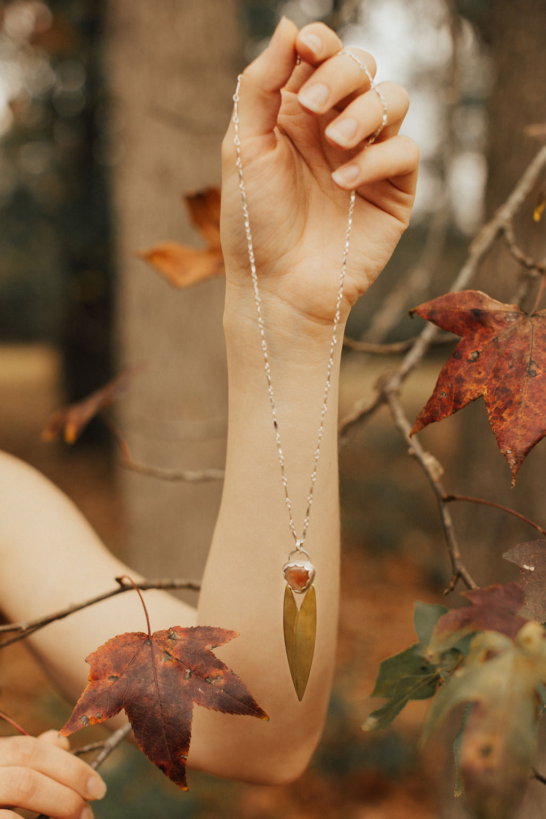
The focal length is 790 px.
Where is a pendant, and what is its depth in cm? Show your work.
Position in the image: (299, 620)
Edge pixels: (299, 549), (300, 700)
Apparent size = sqrt((300 - 299)**2 + (700 - 549)**2) = 151 px
Actual size ~ 7.4 cm
Depth = focal length * actual size / apparent size = 790 * 7.4 / 151 = 38.7 cm
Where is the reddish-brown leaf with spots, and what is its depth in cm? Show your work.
Position in the image: (162, 690)
Edge pixels: (77, 703), (241, 680)
Apparent size = sqrt((241 - 77)**2 + (703 - 680)**2) = 166 px
Actual size ~ 7.8 cm
Depth = focal length * actual size / apparent size = 790 * 7.8 / 166 = 37.1 cm
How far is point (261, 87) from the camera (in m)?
0.389
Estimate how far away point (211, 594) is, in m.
0.459
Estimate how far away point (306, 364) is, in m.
0.438
